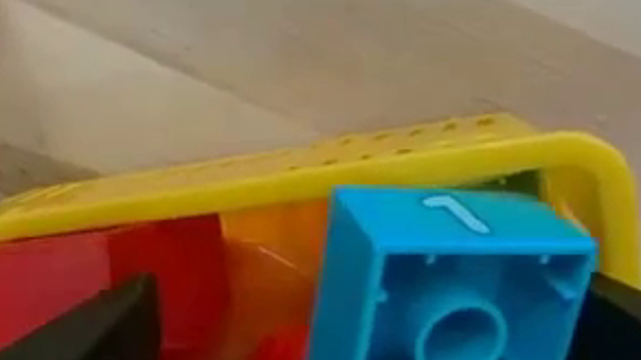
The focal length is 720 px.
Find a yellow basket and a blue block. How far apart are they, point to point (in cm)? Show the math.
Yellow basket: at (264, 183), depth ≈ 11.1 cm
Blue block: at (448, 319), depth ≈ 9.9 cm
Difference across the image ≈ 3.2 cm
Depth difference = 11.1 − 9.9 = 1.2 cm
Distance = √(difference across the image² + depth difference²) = √(3.2² + 1.2²) = 3.4 cm
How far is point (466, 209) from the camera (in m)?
0.10
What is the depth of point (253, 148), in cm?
17.3
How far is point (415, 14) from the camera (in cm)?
15.2
